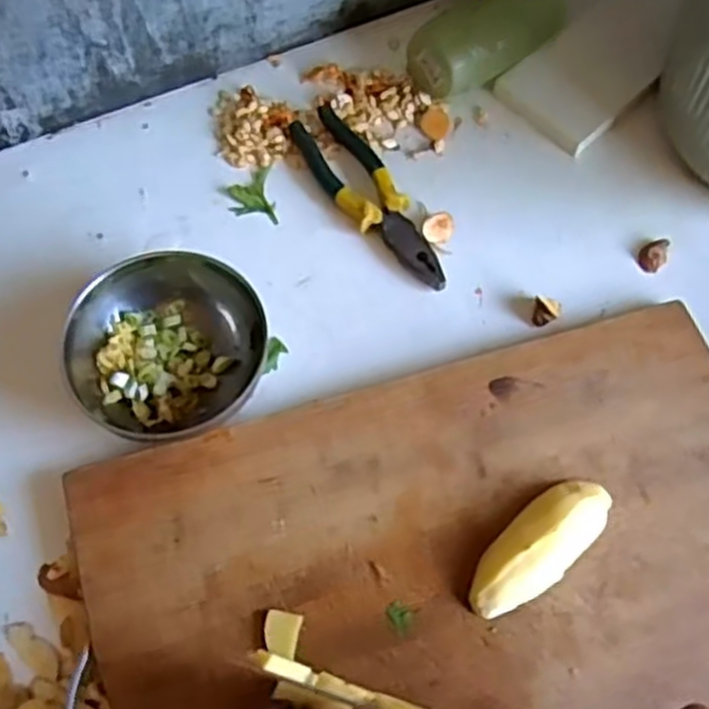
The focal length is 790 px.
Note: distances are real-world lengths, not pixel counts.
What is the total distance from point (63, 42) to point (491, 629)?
0.548m

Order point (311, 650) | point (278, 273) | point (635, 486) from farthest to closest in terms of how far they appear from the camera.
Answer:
point (278, 273) > point (635, 486) > point (311, 650)

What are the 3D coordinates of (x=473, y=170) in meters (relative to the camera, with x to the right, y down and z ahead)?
(0.105, -0.163, 0.698)

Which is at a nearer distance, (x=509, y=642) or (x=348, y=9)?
(x=509, y=642)

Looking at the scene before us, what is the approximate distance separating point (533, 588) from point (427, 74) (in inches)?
17.37

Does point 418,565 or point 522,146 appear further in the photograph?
point 522,146

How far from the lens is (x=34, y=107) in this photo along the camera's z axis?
67.1 centimetres

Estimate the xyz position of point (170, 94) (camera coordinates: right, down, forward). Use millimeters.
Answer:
(-169, -239, 727)

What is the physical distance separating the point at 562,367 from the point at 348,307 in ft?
0.565

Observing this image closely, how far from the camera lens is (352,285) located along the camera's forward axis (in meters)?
0.641

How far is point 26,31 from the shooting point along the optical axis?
608 millimetres

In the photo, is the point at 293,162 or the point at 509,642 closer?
the point at 509,642

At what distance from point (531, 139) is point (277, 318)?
0.285 m

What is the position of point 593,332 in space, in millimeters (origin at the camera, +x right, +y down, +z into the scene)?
(184, -17, 607)

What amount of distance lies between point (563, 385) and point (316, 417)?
18.5 centimetres

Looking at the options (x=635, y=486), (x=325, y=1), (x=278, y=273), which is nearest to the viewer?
(x=635, y=486)

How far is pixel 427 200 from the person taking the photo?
0.679m

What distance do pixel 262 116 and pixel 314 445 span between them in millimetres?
314

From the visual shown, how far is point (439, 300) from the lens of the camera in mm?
637

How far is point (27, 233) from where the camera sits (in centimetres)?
65.9

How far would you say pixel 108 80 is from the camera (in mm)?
683

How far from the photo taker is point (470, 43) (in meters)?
0.673

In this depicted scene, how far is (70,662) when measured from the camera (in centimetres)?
51.9
